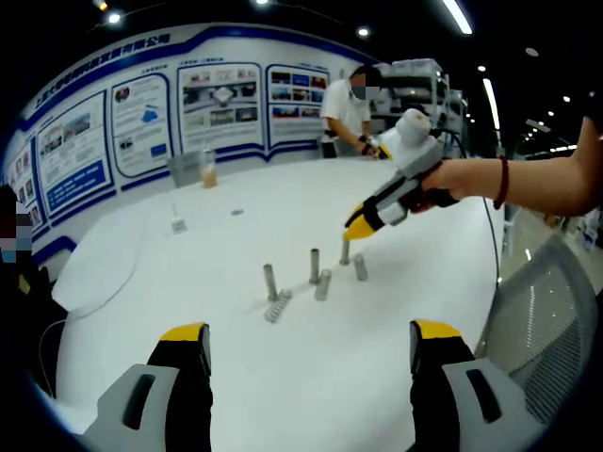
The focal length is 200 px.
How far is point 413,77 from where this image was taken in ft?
5.146

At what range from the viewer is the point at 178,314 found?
0.755ft

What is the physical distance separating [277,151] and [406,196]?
2.367 m

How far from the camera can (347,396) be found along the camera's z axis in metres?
0.142

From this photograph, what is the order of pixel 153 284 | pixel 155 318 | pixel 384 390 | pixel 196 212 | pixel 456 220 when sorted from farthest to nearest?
pixel 196 212, pixel 456 220, pixel 153 284, pixel 155 318, pixel 384 390

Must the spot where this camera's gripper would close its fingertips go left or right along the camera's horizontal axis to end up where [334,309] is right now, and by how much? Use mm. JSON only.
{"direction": "right", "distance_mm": 34}

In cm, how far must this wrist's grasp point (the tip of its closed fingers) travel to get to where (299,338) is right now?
11.8

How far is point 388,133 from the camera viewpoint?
8.38 inches

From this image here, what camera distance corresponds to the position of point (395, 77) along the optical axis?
5.711 feet

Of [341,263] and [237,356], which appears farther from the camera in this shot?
[341,263]

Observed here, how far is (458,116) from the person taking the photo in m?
2.175

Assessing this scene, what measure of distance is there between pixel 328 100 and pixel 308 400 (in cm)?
160.9

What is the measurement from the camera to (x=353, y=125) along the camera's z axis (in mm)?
1407

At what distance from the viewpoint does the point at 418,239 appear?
1.292 feet

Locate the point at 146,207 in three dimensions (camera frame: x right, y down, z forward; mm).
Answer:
(-700, -102, 665)

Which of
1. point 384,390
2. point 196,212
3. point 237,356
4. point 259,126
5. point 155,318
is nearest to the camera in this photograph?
point 384,390

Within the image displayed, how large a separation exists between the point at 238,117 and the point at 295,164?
49.51 inches

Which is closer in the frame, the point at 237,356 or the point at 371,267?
the point at 237,356

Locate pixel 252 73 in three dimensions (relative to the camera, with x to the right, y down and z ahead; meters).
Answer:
(-0.606, -1.778, 1.688)

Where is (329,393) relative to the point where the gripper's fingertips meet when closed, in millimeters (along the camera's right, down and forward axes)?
(19, 101, 32)

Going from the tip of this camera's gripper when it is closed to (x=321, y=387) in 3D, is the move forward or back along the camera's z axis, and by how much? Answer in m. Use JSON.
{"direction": "forward", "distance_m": 0.039}

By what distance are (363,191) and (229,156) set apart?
1845 mm

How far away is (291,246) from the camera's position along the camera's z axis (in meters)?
0.387

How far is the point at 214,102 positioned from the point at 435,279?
2301mm

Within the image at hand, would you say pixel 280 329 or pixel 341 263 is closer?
pixel 280 329

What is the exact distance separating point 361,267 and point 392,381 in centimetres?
18.7

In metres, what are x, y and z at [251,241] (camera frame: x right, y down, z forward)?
(-0.116, 0.022, 0.407)
